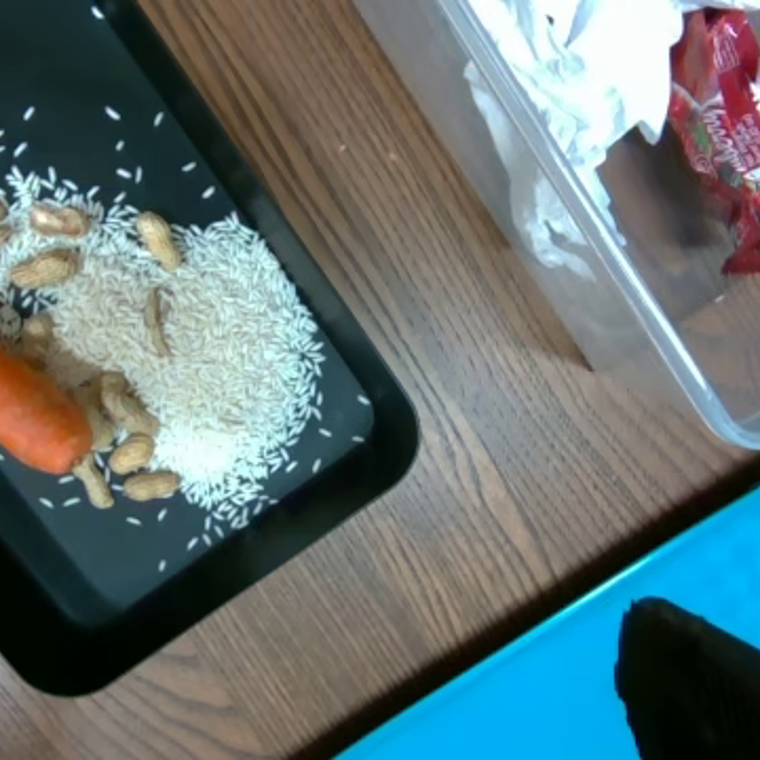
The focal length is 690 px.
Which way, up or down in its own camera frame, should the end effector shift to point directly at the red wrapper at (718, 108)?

up

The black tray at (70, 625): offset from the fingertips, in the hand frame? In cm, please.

10.1 left; 16.0 down; 15.6 forward

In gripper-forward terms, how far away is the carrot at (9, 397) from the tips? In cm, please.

16.2

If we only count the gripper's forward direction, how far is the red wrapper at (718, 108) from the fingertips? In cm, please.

20.2

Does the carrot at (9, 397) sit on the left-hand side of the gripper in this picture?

Yes

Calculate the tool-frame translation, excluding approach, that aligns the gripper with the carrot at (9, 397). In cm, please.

11.0 left; 4.9 down

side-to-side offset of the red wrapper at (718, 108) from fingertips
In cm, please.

15.8 right

